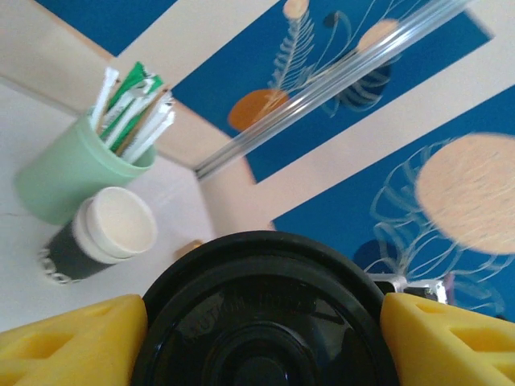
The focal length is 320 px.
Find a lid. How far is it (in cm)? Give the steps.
Position in the image: (251, 310)
Edges: (147, 308), (379, 308)
Size in pixels = 379 - 147 = 232 px
Real size ~ 7.1 cm
Depth = focal length * real size / size in pixels = 320 * 7.1 / 232 = 9.8 cm
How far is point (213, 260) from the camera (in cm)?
10.5
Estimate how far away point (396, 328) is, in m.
0.085
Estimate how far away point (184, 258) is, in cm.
10.4
